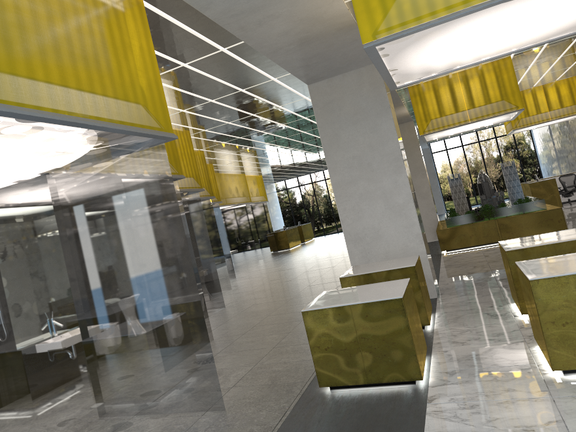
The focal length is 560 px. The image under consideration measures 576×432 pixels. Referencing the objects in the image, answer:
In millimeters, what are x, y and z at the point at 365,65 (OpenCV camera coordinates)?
(1656, -3372, 13365)

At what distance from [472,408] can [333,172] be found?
7.81 metres

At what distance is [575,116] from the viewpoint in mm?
31230

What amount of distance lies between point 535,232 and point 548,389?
48.1 ft

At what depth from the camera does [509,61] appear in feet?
66.2

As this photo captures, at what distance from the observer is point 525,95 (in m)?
30.3

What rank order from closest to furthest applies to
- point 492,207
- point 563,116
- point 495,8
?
point 495,8 < point 492,207 < point 563,116

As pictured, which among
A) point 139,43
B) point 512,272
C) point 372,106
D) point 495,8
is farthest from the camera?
point 372,106

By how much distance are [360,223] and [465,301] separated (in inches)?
107

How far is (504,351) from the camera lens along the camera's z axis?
8.53 meters

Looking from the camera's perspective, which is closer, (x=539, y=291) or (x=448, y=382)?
(x=539, y=291)

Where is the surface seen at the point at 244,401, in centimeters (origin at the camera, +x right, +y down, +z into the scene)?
(-63, 264, 801)

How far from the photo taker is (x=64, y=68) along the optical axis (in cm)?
550

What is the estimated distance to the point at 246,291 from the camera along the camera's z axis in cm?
2142

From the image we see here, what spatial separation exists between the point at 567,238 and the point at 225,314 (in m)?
9.38

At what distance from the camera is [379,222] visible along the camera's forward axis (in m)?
13.6

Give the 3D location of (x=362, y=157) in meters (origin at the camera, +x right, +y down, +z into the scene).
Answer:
(1.62, -1.34, 13.56)

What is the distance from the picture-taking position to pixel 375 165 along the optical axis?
13.5 m

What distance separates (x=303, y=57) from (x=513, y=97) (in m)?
11.2

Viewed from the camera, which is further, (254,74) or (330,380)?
(254,74)

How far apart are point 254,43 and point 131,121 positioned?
11.5 ft

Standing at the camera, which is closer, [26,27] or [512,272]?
[26,27]

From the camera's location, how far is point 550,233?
11.2m
